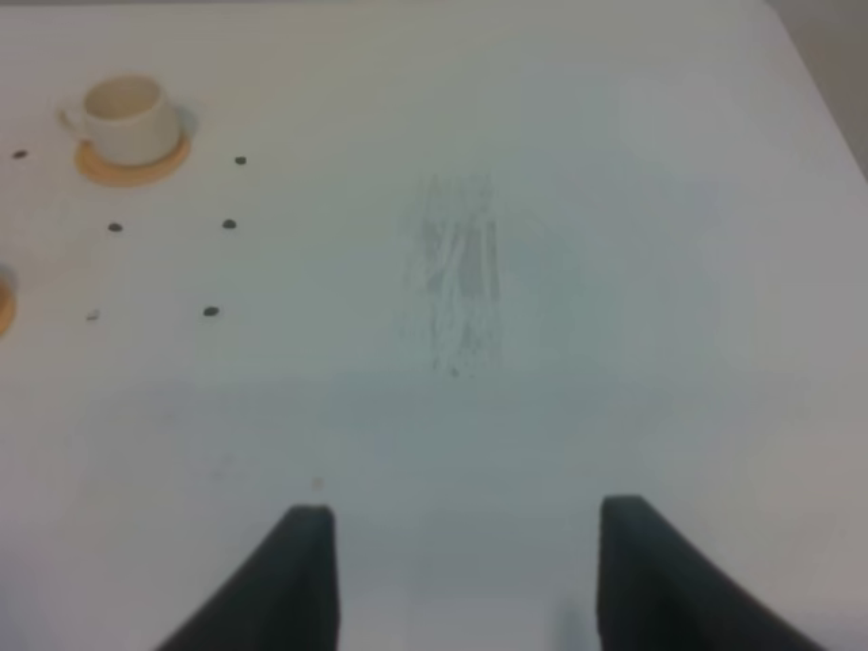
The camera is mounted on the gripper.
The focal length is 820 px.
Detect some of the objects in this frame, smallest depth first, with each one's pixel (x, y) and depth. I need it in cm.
- round wooden coaster: [7, 297]; 46.7 cm
- beige cup: [129, 120]; 50.6 cm
- round wooden coaster: [87, 162]; 54.0 cm

